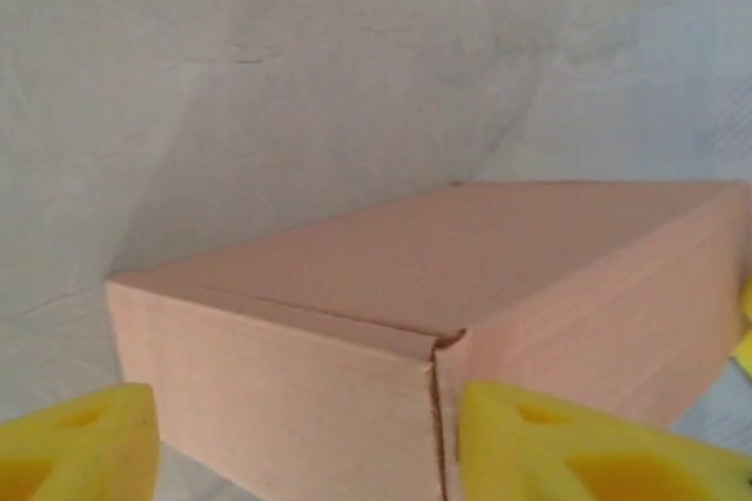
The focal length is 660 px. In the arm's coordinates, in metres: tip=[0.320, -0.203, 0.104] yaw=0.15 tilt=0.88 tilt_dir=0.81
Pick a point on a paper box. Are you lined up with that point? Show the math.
Paper box: at (306, 355)
Where the gripper would land if lowered straight down: (55, 330)
Gap right in the picture ≈ 0.011 m
Gap up in the picture ≈ 0.005 m (measured parallel to the ground, though from here the point appears below the landing spot)
Picture right, in the arm's axes = (cos(yaw), sin(yaw)) = (cos(0.15), sin(0.15)) = (0.989, 0.149)
Picture up, in the arm's axes = (-sin(yaw), cos(yaw)) = (-0.149, 0.989)
Move = gap right * picture right + gap up * picture up = 0.011 * (0.989, 0.149) + 0.005 * (-0.149, 0.989) = (0.010, 0.007) m
New position = tip + move = (0.320, -0.203) + (0.010, 0.007) = (0.330, -0.196) m
Length of the move = sqrt(0.010^2 + 0.007^2) = 0.012 m
Lined up (within 0.02 m)? 0.012 < 0.02, so yes
